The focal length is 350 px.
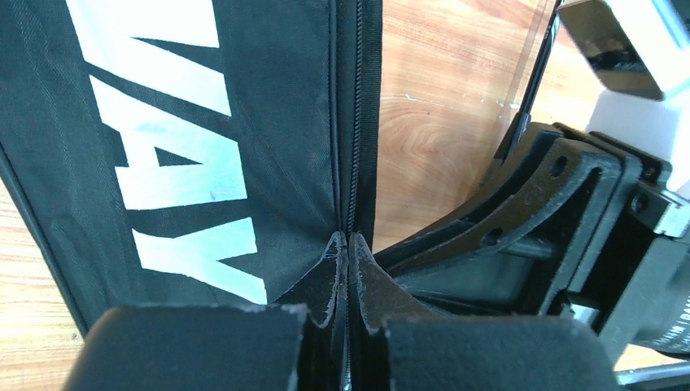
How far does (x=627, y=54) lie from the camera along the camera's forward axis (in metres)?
0.114

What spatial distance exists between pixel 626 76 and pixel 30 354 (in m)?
0.263

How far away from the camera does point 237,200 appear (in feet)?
0.557

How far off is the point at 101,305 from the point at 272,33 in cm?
14.7

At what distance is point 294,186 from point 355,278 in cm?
8.9

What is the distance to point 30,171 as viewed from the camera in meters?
0.140

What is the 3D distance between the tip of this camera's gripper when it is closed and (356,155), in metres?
0.052

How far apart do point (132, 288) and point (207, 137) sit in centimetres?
7.9

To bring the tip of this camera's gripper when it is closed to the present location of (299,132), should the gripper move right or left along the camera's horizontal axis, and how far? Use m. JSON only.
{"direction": "left", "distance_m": 0.024}

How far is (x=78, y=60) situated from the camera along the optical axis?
0.136m

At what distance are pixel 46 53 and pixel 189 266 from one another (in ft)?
0.336

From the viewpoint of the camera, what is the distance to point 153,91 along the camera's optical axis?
0.483ft

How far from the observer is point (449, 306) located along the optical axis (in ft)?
0.481

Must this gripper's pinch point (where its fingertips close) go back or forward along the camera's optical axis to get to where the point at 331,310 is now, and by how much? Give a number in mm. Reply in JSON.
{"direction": "back", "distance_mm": 76}

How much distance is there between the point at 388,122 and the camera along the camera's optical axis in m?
0.196

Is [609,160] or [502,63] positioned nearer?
[609,160]

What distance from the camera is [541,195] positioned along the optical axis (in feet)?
0.381

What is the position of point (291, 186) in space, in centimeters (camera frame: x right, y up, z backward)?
(-3.0, 0.6, -17.5)

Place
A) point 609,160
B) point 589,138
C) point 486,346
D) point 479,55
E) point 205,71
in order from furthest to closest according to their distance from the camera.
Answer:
point 479,55
point 205,71
point 589,138
point 609,160
point 486,346

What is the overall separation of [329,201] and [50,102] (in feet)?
0.401

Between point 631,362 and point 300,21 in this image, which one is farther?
point 631,362

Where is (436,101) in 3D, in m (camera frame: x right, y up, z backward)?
(0.050, 0.057, -0.205)

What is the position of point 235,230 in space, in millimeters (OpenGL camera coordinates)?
(-57, -15, -172)

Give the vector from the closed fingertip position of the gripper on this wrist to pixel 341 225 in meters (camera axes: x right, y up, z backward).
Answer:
(-0.004, 0.004, -0.031)

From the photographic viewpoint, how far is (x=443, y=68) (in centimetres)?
20.2

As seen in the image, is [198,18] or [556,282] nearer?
[556,282]

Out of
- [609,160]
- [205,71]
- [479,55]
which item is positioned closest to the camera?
[609,160]
